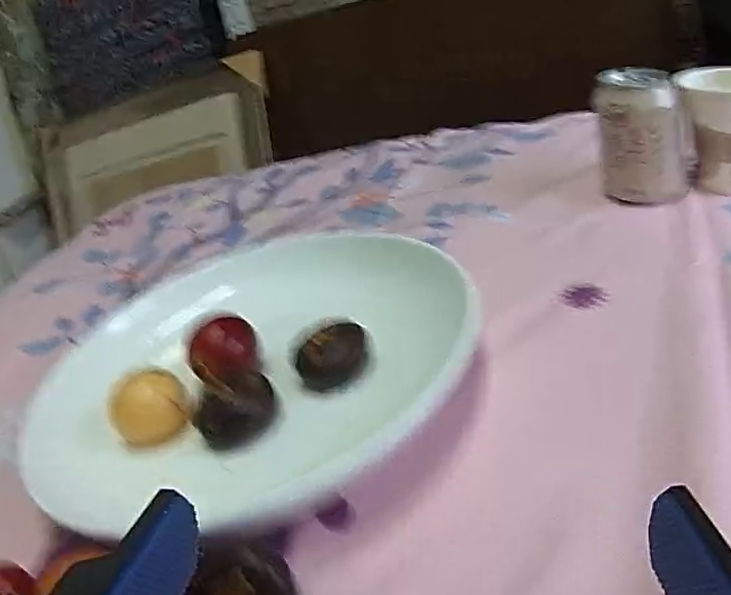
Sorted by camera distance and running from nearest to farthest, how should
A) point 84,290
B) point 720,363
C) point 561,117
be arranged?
point 720,363 < point 84,290 < point 561,117

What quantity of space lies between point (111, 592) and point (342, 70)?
1.232m

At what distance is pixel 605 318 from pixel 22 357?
44.2 cm

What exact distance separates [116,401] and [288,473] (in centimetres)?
11.0

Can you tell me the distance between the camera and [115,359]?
386 mm

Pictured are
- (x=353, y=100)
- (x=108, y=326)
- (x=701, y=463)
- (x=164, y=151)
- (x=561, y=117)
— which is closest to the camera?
(x=701, y=463)

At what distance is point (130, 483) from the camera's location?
29.3 cm

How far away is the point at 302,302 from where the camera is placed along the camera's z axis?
1.326 ft

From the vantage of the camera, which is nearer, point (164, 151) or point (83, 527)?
point (83, 527)

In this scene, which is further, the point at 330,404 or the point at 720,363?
the point at 330,404

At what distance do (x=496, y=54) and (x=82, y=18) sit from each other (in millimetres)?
1066

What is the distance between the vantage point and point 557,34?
3.480 feet

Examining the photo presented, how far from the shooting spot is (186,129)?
51.96 inches

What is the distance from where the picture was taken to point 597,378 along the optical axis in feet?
0.924

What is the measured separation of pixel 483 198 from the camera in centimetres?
49.4

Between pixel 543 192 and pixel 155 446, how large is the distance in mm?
343

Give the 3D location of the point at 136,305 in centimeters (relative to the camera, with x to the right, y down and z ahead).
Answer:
(-15.7, 0.4, 41.4)

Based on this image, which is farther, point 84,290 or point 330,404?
point 84,290

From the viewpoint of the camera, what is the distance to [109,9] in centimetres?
138.8

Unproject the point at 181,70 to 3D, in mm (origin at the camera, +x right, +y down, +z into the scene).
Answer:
(-450, -548, 1417)

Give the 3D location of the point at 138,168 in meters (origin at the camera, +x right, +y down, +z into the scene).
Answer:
(-0.529, -0.300, 1.385)

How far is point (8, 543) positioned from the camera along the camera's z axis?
0.938 feet

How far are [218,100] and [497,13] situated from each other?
0.597m
